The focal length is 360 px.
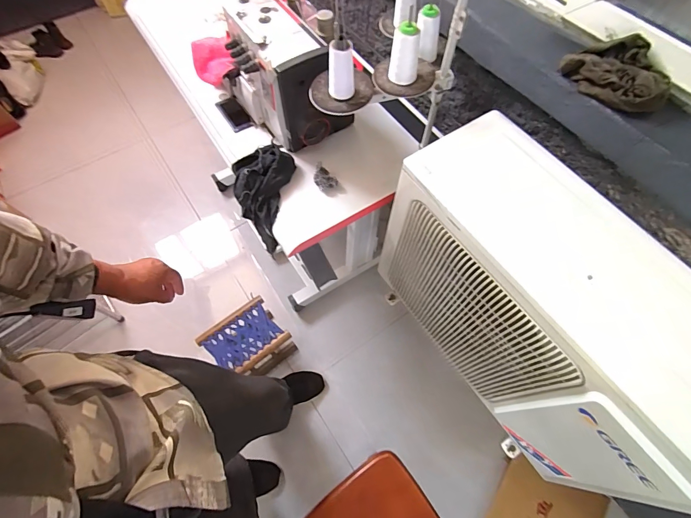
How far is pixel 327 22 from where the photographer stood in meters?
0.84

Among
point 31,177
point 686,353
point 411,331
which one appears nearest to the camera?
point 686,353

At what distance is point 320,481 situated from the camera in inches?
51.36

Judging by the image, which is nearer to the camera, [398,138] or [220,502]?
[220,502]

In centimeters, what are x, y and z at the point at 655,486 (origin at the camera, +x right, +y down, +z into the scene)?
(48.8, 35.9, 56.0)

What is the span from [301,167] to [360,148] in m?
0.17

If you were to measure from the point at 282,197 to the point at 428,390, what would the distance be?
99.9cm

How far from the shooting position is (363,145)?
968mm

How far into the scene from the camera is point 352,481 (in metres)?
0.92

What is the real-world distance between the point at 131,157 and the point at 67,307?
1.91 m

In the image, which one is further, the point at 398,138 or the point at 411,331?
the point at 411,331

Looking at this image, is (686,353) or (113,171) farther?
(113,171)

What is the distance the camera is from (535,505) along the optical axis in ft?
4.18

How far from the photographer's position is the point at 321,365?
1501 mm

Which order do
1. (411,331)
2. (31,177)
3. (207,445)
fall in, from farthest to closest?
(31,177)
(411,331)
(207,445)

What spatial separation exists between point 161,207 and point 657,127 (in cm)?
232.0

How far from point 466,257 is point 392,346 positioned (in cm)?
90.1

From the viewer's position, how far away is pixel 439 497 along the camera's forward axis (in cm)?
128.9

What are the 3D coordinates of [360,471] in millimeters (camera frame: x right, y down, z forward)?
(39, 556, 931)

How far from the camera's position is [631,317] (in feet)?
1.86

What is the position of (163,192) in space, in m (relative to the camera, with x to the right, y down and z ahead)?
(-1.117, -0.409, 2.182)

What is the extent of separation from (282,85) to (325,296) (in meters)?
0.99

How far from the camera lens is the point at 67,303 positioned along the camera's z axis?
1.650 feet
